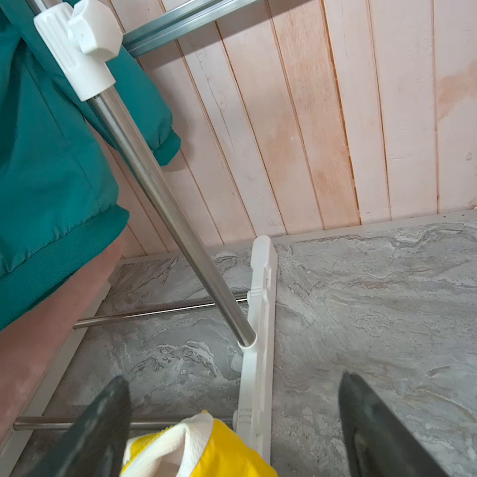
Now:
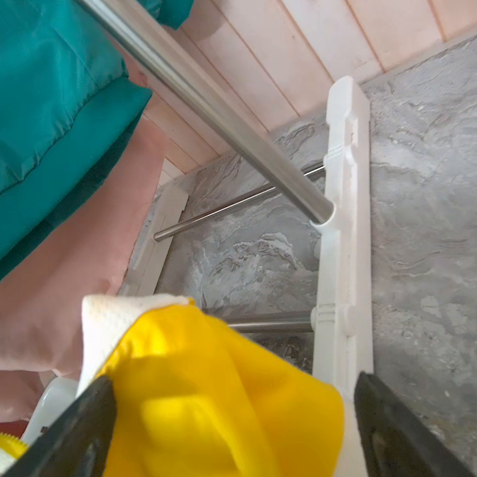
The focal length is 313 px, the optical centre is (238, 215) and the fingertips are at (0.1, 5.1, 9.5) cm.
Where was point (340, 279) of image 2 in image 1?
[255, 390]
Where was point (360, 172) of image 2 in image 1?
[270, 309]
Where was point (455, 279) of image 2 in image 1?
[322, 396]
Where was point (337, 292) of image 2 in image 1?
[253, 400]
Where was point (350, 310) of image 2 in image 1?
[260, 415]
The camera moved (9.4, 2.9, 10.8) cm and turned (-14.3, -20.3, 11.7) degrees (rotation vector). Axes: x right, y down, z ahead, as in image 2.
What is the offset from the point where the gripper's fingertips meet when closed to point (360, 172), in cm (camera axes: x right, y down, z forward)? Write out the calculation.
In image 1: (270, 309)
Lens distortion: small, but non-square pixels can throw off triangulation
Estimated depth ≈ 31.0 cm
Right of the camera ≈ 12.1 cm
Down from the camera ≈ -4.0 cm
Offset = (right, down, depth) - fingertips = (12.1, -4.0, 31.0) - (0.1, 5.1, 9.5) = (12.0, -9.1, 21.5) cm
Between the fingers? no
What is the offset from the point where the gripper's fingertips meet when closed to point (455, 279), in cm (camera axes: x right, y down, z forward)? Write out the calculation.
In image 1: (322, 396)
Lens distortion: small, but non-square pixels can throw off triangulation
Estimated depth ≈ 22.5 cm
Right of the camera ≈ 15.7 cm
Down from the camera ≈ 4.3 cm
Offset = (right, down, depth) - fingertips = (15.7, 4.3, 22.5) - (0.1, 5.1, 9.5) = (15.6, -0.8, 13.0) cm
Between the fingers? no
